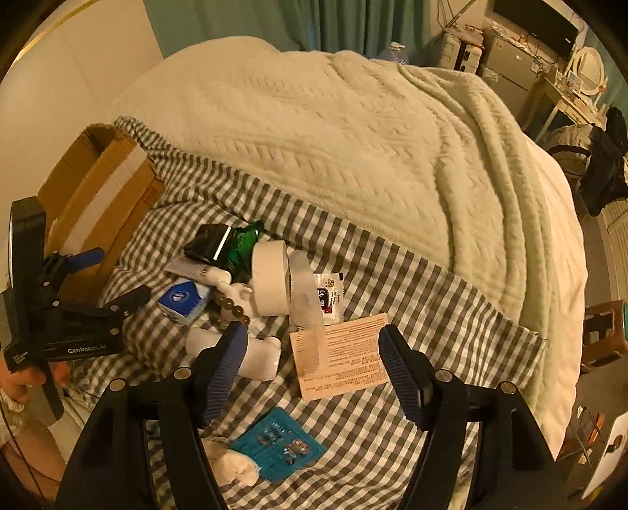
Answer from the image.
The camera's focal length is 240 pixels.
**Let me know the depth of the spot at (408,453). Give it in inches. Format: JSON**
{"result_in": 7.2}

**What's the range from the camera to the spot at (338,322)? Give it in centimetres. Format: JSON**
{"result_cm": 24.9}

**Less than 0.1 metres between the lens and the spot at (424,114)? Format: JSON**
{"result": false}

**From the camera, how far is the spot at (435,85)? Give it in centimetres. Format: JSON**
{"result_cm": 36.3}

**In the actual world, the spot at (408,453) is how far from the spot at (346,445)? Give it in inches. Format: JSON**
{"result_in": 2.8}

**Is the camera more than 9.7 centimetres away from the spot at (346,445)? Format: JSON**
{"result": true}

